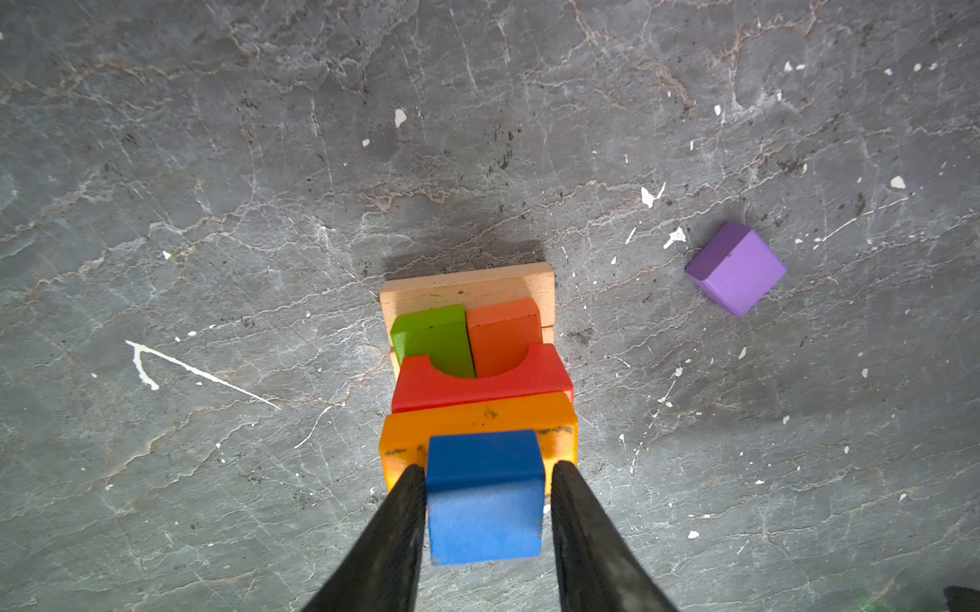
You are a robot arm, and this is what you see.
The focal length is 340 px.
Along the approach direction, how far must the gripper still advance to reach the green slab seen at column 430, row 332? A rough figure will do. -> About 5 cm
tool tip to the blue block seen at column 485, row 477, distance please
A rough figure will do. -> About 1 cm
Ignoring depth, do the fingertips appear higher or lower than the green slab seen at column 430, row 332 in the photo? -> Lower
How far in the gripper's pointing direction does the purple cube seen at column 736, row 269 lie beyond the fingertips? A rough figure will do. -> About 8 cm
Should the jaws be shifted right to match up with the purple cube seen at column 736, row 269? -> Yes
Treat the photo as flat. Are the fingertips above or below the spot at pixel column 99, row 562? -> Above
